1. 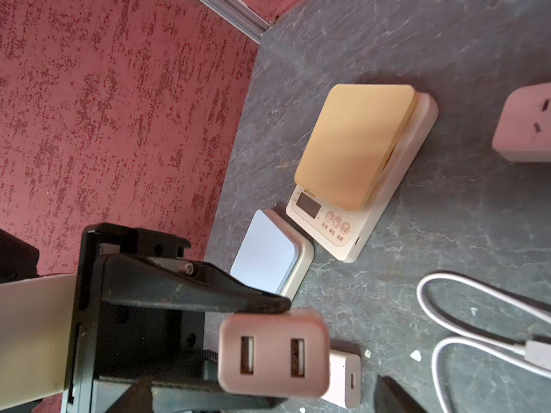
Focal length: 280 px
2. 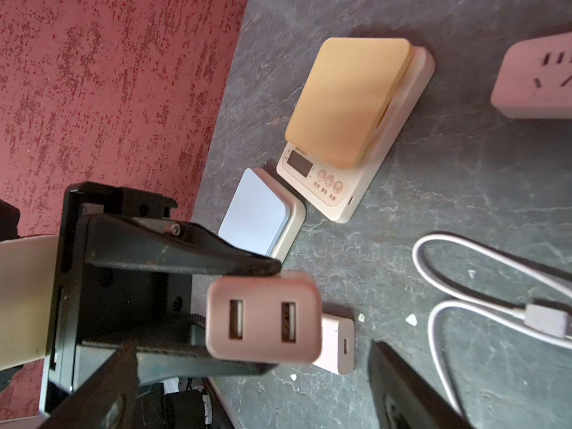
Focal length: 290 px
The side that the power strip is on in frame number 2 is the right.
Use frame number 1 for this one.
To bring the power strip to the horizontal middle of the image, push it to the left.
